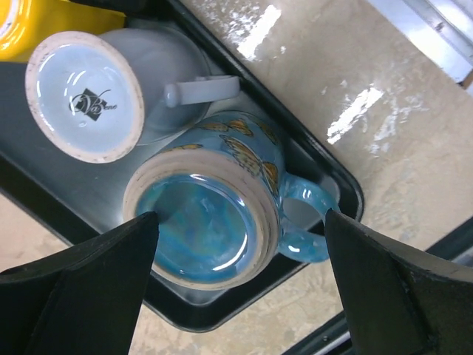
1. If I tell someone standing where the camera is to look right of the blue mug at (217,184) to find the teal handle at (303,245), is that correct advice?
Yes
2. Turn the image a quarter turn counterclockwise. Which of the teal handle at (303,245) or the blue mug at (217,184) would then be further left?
The blue mug
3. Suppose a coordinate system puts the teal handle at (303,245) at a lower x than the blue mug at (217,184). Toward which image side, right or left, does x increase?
Left
